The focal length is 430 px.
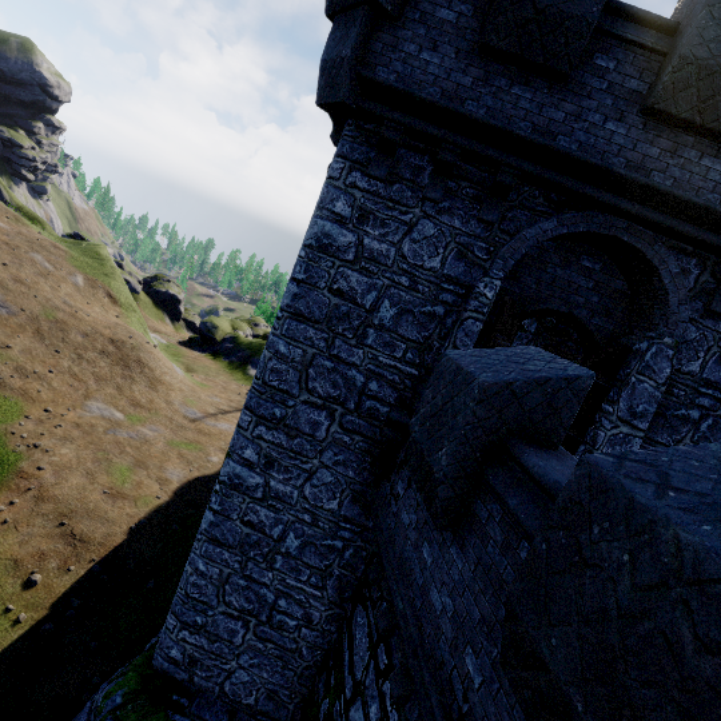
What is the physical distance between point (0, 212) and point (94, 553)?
33.2 metres

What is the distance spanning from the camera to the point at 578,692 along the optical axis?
2.38 metres

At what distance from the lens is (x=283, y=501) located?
8468 mm

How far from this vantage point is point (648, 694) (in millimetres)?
2051

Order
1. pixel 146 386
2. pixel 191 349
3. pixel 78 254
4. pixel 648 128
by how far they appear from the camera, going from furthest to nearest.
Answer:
pixel 191 349 > pixel 78 254 > pixel 146 386 > pixel 648 128

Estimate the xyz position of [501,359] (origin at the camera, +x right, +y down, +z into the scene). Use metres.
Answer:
(1.74, -0.01, 5.28)

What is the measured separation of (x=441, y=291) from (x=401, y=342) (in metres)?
1.14

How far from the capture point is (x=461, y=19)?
249 inches

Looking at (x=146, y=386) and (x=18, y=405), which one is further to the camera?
(x=146, y=386)

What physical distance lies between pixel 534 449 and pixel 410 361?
342 centimetres

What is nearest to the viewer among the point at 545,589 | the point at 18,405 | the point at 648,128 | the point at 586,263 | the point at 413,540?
the point at 545,589

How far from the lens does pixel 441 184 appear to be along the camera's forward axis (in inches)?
279

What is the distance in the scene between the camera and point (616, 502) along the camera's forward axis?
2.55m

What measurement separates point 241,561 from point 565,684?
7.62 metres

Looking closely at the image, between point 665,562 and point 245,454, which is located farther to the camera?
point 245,454

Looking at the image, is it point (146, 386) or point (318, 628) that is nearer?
point (318, 628)

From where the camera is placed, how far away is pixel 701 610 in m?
1.96

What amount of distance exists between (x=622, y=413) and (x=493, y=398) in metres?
4.23

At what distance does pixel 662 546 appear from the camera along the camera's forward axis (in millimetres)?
2211

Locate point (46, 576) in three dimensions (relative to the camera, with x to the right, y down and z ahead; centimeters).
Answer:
(-956, 655, 1310)

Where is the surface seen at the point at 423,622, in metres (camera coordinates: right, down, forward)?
(0.73, 3.03, 4.98)

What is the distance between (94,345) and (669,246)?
2861cm

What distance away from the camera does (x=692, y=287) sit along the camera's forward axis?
7.01 metres
